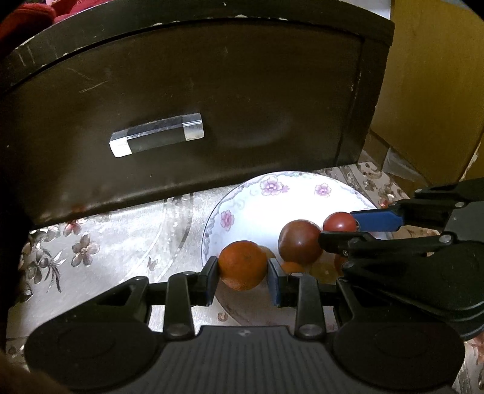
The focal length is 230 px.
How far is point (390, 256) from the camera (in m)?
0.097
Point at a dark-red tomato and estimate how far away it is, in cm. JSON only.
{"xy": [299, 241], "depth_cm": 17.6}
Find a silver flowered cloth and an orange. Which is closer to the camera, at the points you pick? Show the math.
Silver flowered cloth: at (100, 242), depth ≈ 22.1 cm
Orange: at (242, 264), depth ≈ 13.7 cm
Compare the depths: 13.7 < 22.1
Closer to the camera: orange
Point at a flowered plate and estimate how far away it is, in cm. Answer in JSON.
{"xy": [250, 208], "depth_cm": 23.7}
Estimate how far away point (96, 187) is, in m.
0.221
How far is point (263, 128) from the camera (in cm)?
23.3
